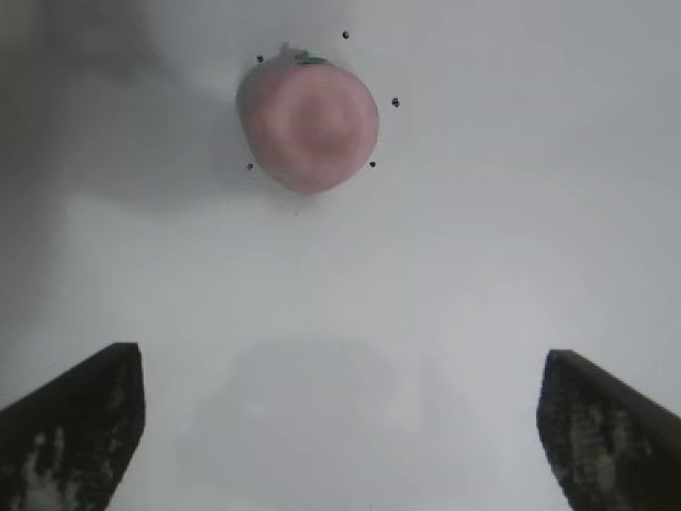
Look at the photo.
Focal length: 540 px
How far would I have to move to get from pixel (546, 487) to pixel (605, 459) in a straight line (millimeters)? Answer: About 178 millimeters.
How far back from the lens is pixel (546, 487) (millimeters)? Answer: I'd say 253 millimeters.
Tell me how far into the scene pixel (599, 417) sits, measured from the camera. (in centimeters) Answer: Approximately 10 centimeters.
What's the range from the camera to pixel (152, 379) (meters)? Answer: I'd say 0.25 meters.
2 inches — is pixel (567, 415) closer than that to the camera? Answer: No.
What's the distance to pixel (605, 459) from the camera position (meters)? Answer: Approximately 0.10 meters.
